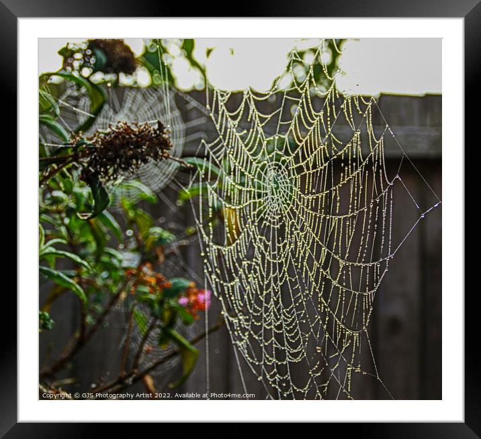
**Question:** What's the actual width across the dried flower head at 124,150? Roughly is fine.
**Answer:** 4 cm

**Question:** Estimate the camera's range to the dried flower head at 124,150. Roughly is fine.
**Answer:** 59 cm

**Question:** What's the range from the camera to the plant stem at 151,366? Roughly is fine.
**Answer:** 72 cm

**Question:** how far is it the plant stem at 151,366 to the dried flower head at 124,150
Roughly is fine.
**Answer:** 23 cm

